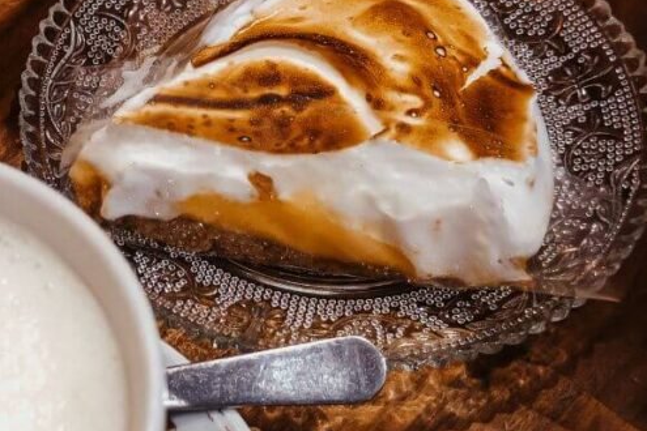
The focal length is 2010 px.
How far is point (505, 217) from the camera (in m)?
0.46
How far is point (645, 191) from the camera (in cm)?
47.2
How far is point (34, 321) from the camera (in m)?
0.38
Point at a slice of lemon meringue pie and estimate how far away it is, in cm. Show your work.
Position in the image: (335, 132)
Edges: (86, 136), (544, 128)
Size in pixels = √((544 − 86)² + (136 − 128)²) = 458 px
Real size ≈ 10.9 cm
Distance = focal length × real size ÷ size in pixels = 2010 × 10.9 ÷ 458 = 47.8 cm
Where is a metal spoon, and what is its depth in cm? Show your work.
Position in the image: (281, 378)
Edges: (166, 388), (383, 367)
Size in pixels = √((383 − 166)² + (388 − 367)²) = 218 px
Real size ≈ 4.6 cm
Distance = focal length × real size ÷ size in pixels = 2010 × 4.6 ÷ 218 = 42.4 cm
